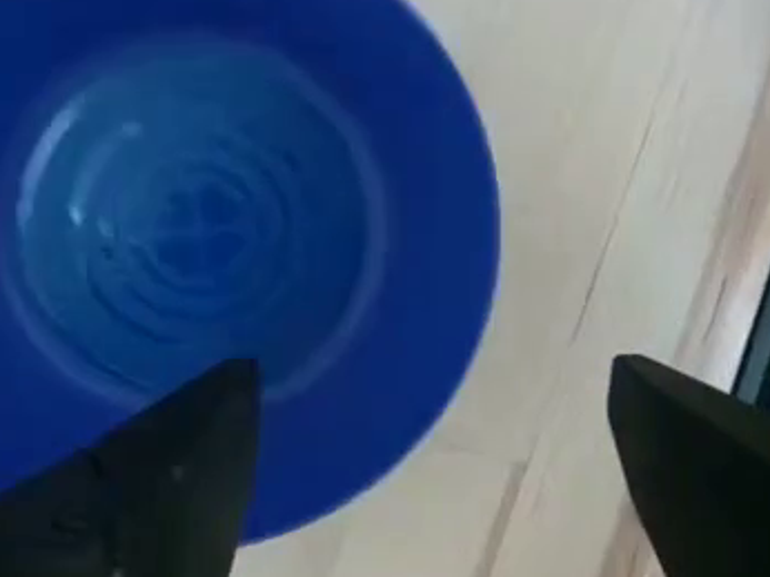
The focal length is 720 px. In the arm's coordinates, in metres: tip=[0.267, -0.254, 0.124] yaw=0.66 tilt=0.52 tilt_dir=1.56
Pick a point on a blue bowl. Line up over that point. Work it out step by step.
Blue bowl: at (165, 181)
Where the gripper would land: (307, 358)
Offset right in the image ≈ -0.036 m
Offset up in the image ≈ 0.045 m
Image right, in the arm's axes = (cos(yaw), sin(yaw)) = (cos(0.66), sin(0.66)) = (0.790, 0.613)
Image up, in the arm's axes = (-sin(yaw), cos(yaw)) = (-0.613, 0.790)
Move = offset right * image right + offset up * image up = -0.036 * (0.790, 0.613) + 0.045 * (-0.613, 0.790) = (-0.056, 0.013) m
Goal = tip + move = (0.267, -0.254) + (-0.056, 0.013) = (0.211, -0.241) m
Length of the move = sqrt((-0.056)^2 + 0.013^2) = 0.057 m
Lined up before moving (within 0.02 m)? 0.057 >= 0.02, so no
